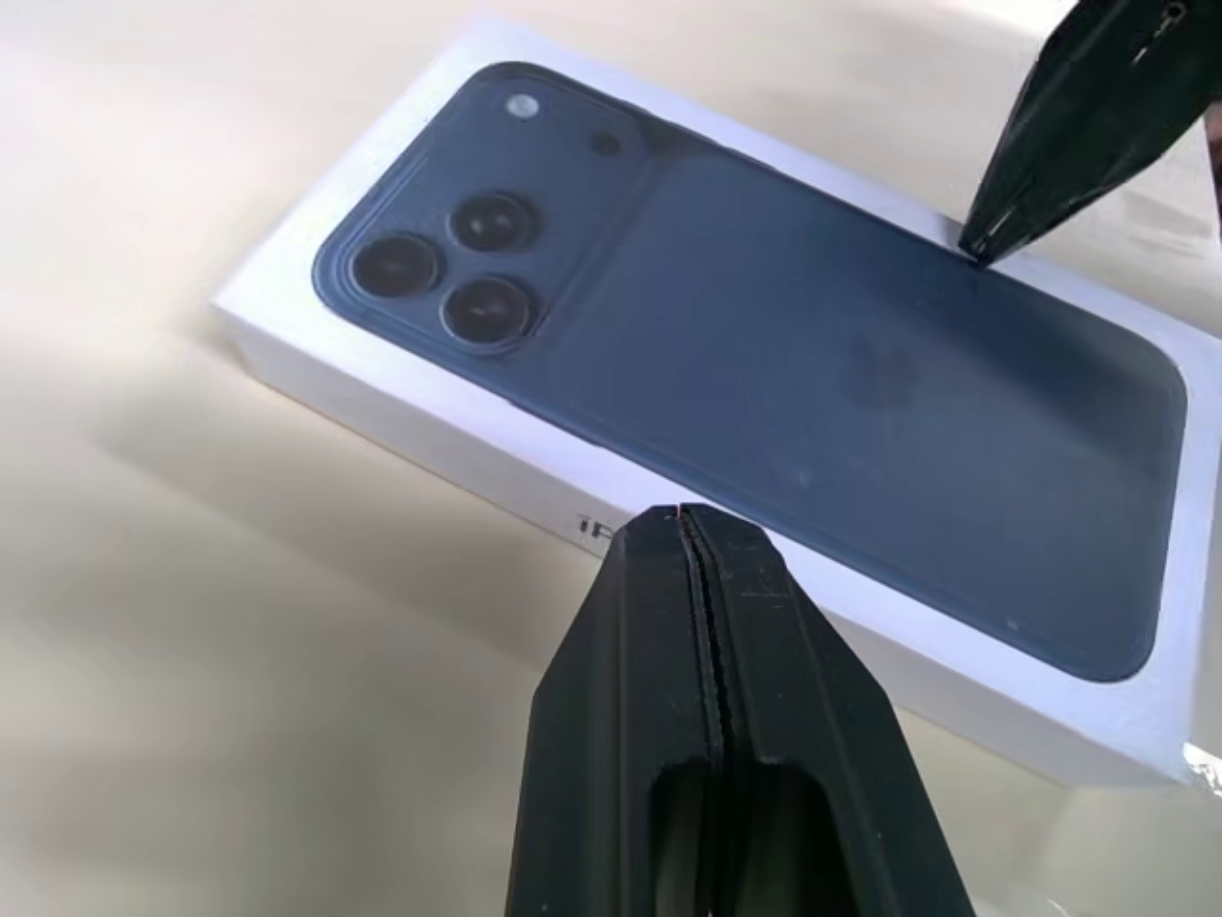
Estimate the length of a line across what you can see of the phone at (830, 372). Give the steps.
Physical span ≈ 15.2 cm
Edge pixels: (395, 163), (1168, 535)
Span in pixels = √((1168 − 395)² + (535 − 163)²) = 858 px
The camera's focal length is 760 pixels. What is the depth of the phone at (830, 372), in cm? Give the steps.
Depth = focal length × physical span / span in pixels = 760 × 15.2 / 858 = 13.5 cm
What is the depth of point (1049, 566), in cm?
11.9
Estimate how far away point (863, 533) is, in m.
0.118
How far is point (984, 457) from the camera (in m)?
0.127
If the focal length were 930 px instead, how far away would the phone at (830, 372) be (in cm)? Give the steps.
Depth = focal length × physical span / span in pixels = 930 × 15.2 / 858 = 16.5 cm
